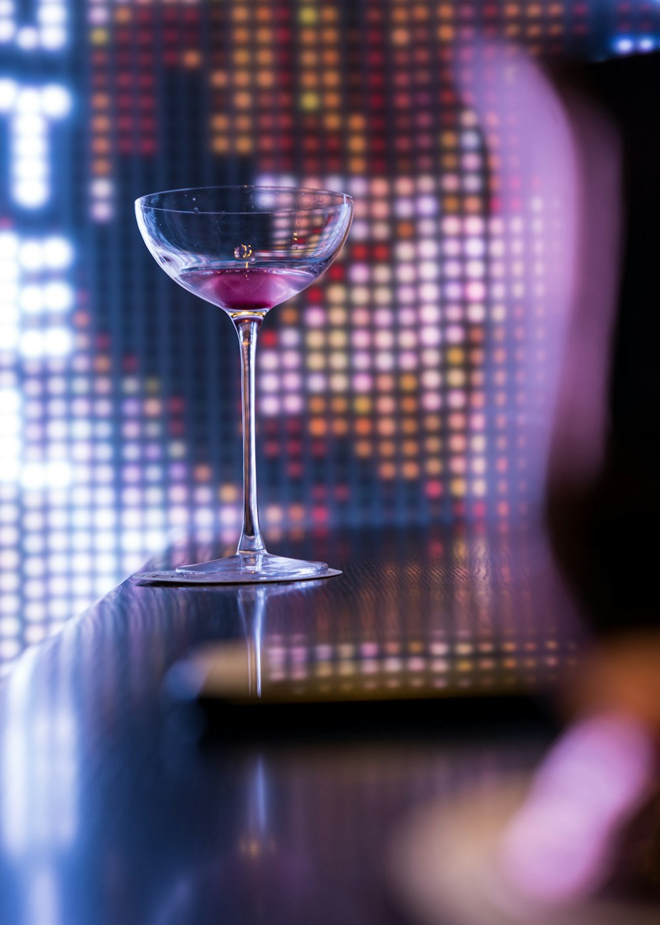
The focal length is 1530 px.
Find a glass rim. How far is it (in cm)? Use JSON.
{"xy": [264, 187], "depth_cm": 67.4}
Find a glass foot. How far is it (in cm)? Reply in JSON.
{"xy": [243, 571], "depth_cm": 62.7}
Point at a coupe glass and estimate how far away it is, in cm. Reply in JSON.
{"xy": [246, 286], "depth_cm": 67.8}
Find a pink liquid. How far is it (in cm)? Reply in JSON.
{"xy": [246, 287], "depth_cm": 67.8}
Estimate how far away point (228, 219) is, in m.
0.652
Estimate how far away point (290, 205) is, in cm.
67.2
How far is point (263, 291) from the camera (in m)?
0.683
